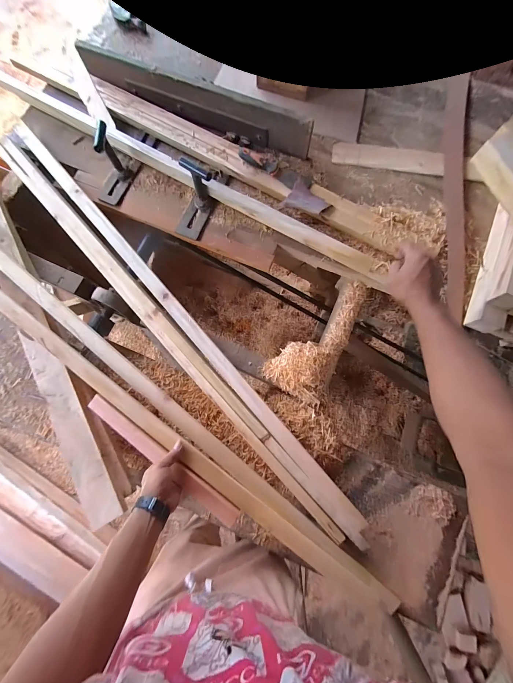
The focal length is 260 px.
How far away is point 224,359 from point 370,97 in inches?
34.41

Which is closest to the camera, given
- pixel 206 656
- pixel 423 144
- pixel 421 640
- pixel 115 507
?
pixel 206 656

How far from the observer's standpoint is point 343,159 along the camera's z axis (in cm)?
72.0

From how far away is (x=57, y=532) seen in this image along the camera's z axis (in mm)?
1227

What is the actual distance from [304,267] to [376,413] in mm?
712

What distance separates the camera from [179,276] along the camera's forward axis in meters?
1.472

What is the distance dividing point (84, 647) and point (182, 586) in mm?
225

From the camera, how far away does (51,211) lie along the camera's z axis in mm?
699

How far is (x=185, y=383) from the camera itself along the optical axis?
0.678m

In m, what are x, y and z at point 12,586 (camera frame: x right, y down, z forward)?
(-1.224, 1.232, 1.325)

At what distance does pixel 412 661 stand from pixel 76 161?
1593 millimetres

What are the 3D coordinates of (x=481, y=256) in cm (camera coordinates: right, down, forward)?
(55.3, -21.0, 64.9)

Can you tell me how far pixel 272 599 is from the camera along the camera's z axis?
1.697 ft

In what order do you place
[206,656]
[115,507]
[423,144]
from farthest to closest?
[423,144], [115,507], [206,656]

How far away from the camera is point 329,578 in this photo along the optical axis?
1276mm

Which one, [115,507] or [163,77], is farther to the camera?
[163,77]

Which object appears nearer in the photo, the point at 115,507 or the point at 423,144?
the point at 115,507

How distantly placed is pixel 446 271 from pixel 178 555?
92.3 cm

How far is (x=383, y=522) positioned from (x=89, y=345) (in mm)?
825

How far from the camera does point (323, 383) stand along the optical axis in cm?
64.0

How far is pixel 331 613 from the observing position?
126.1cm

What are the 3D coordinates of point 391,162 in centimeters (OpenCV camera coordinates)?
(36.0, -47.9, 70.6)
